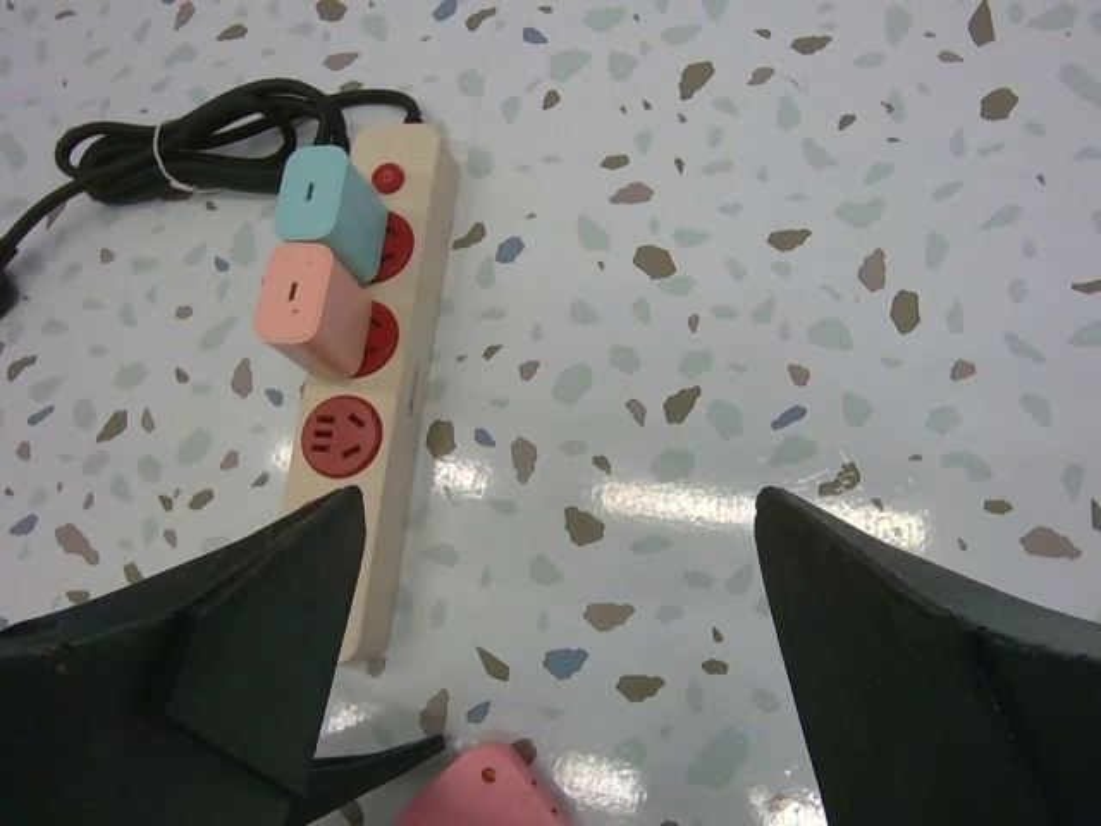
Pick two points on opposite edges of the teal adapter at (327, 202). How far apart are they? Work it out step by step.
True size ≈ 4.7 cm
Edges: (282, 177), (384, 233)
Size in the image = √((384 − 282)² + (233 − 177)²) = 116 px
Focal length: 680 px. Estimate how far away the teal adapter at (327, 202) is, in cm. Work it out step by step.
Distance = focal length × true size / size in the image = 680 × 4.7 / 116 = 27.6 cm
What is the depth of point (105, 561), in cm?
32.8
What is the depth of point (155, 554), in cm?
32.4
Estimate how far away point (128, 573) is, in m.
0.324
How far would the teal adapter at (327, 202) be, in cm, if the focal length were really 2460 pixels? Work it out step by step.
Distance = focal length × true size / size in the image = 2460 × 4.7 / 116 = 99.7 cm
